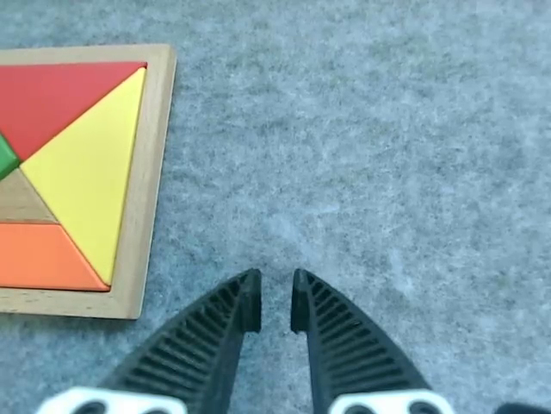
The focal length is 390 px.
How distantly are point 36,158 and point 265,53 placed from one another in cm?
11.0

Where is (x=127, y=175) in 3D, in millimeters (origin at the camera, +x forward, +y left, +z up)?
(160, 65, 13)

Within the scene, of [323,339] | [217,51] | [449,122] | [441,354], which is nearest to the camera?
[323,339]

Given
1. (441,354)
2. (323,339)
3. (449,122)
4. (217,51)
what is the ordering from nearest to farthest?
(323,339) < (441,354) < (449,122) < (217,51)

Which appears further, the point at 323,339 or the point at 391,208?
the point at 391,208

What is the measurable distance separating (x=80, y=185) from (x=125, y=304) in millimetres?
53

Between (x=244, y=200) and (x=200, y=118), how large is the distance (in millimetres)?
45

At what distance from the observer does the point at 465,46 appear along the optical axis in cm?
17.2

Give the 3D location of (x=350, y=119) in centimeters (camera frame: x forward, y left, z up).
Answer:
(16.7, -2.8, 3.8)

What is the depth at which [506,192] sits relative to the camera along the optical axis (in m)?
0.152

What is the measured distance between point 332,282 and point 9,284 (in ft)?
0.411

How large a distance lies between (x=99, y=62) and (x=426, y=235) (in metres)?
0.161

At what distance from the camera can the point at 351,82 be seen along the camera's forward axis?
0.172 metres

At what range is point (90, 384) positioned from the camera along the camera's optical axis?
0.481ft

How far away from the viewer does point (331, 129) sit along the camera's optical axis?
0.166m

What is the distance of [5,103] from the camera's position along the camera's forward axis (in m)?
0.176

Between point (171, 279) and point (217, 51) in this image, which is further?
point (217, 51)

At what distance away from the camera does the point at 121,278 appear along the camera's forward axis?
0.149 m

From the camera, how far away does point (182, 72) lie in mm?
183

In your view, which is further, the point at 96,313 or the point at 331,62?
the point at 331,62

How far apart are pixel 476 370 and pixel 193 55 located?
17.6cm

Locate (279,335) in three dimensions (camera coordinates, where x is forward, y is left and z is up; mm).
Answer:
(145, 2, -48)

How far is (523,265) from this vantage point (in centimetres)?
14.4
